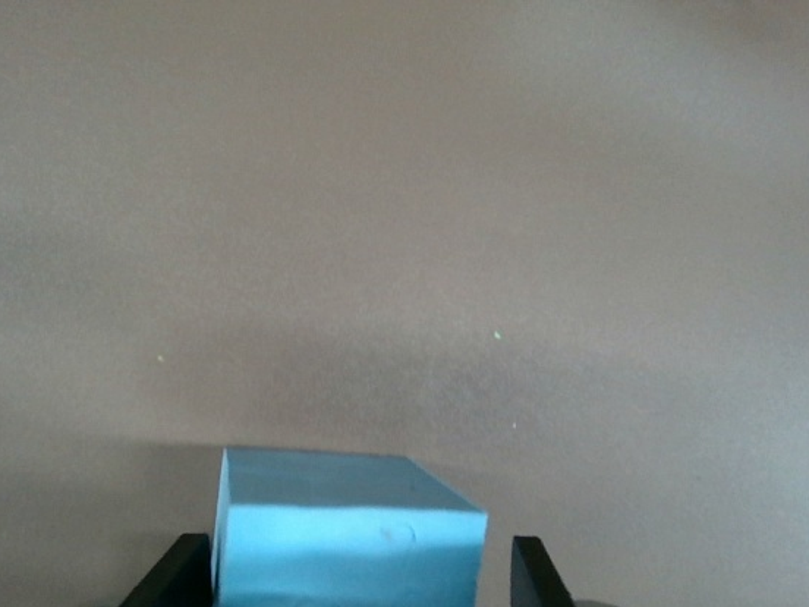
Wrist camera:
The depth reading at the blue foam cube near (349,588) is five inches.
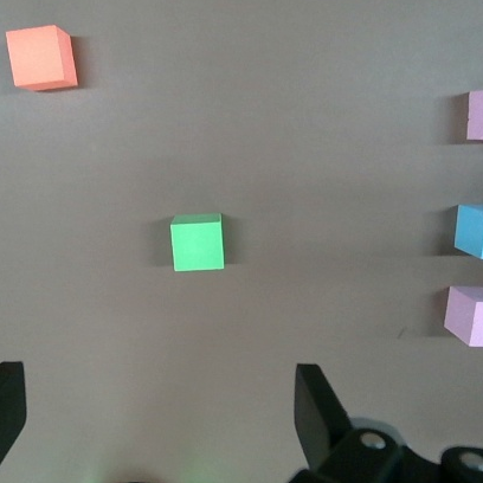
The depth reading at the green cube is twenty-two inches.
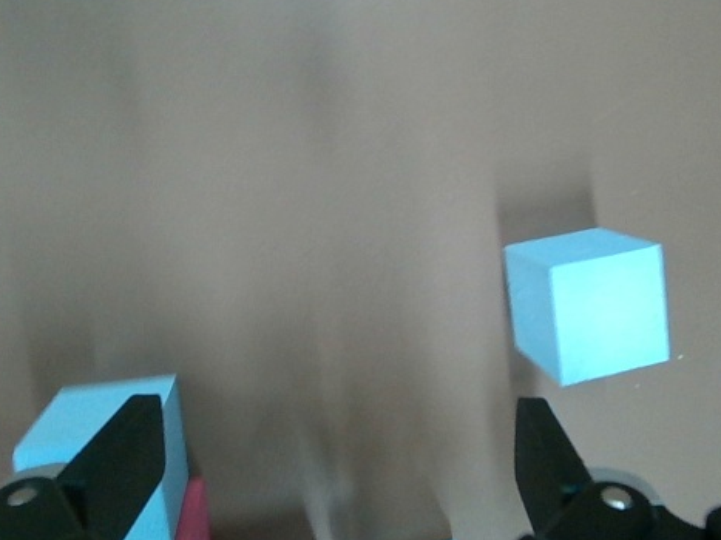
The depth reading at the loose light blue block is eleven inches.
